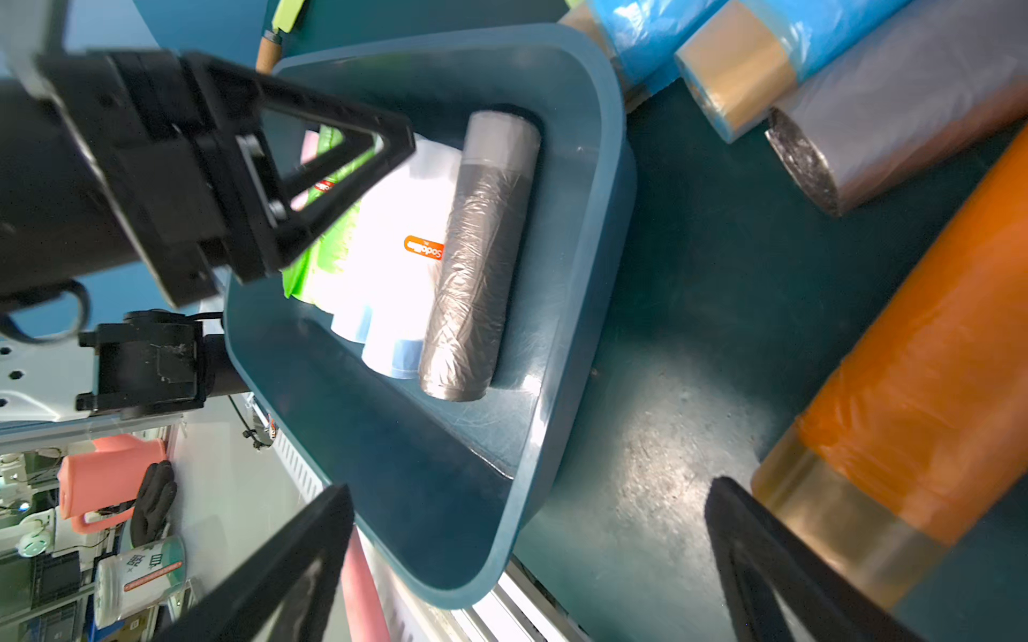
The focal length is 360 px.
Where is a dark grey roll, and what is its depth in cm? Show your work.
Position in the image: (501, 141)
Endpoints: (443, 250), (514, 264)
Apparent span = √((514 - 443)² + (264 - 250)²) = 72 px
Real span ≈ 4.2 cm
Depth = focal length · real span / apparent span = 360 · 4.2 / 72 = 21.0 cm
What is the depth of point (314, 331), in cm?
37.1
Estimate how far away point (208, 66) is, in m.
0.11
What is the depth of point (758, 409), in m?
0.16
